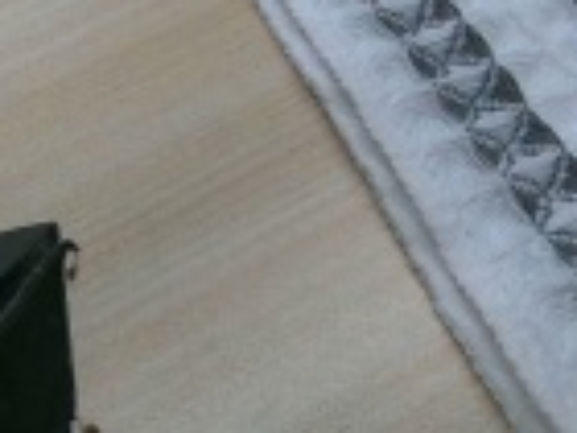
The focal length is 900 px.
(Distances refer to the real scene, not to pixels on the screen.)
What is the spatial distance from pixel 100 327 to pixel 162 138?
36mm

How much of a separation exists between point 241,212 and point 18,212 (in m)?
0.037

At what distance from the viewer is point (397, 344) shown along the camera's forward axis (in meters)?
0.138

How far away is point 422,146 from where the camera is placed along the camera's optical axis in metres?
0.154

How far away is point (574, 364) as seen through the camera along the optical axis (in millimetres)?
133

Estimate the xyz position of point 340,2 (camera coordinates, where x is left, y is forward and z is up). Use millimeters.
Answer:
(-10, 171, 41)

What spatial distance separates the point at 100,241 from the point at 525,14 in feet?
0.291

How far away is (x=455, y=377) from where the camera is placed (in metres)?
0.134

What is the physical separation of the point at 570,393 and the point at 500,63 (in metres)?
0.063

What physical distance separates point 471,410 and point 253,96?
68 millimetres

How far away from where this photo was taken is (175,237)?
0.149 m

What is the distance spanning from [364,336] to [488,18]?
6.8 cm

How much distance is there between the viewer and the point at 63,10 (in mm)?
175

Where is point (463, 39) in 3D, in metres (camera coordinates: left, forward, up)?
(-0.033, 0.165, 0.033)

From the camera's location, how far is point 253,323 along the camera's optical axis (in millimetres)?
140

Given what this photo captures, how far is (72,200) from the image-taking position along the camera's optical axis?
15.3 cm

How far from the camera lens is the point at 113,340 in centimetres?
14.1

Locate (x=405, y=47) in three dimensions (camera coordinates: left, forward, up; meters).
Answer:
(-0.022, 0.164, 0.031)
